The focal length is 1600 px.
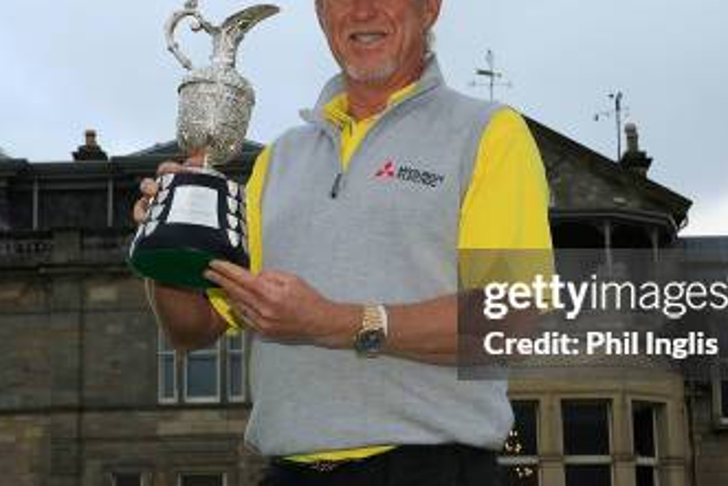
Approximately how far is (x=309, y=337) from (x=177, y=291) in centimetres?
70

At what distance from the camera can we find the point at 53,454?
35155 millimetres

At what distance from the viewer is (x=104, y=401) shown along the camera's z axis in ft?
116

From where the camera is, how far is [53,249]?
1422 inches

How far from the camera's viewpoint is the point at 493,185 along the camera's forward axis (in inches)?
146

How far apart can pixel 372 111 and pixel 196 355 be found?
107 ft

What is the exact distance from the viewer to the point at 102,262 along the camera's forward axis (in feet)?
118

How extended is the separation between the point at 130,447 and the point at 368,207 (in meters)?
32.3

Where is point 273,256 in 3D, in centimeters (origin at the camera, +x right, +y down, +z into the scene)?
(-22, 3, 393)

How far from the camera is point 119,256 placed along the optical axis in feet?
118

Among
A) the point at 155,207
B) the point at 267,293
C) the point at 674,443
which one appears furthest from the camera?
the point at 674,443

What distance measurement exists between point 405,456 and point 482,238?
1.72ft

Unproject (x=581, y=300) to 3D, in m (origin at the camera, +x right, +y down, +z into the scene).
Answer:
(4.64, 1.21, 34.34)

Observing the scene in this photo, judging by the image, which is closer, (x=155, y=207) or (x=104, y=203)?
(x=155, y=207)

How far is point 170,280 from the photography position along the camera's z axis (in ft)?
13.0

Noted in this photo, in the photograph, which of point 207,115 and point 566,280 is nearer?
point 207,115

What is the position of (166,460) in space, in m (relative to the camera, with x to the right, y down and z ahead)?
(-4.32, 4.74, 35.14)

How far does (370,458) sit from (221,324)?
32.3 inches

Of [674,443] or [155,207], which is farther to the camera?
[674,443]

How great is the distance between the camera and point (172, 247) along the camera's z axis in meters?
3.75

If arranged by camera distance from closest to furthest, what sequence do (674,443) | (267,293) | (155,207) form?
(267,293)
(155,207)
(674,443)

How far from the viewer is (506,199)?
12.1 ft

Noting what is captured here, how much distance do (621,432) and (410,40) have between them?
29.9 m
